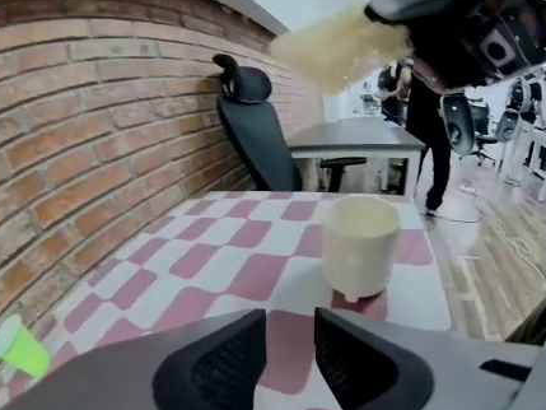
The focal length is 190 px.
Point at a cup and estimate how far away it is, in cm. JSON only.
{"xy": [358, 265], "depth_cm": 18.2}
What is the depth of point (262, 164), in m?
0.609
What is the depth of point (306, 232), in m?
0.341
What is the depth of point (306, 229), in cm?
34.8
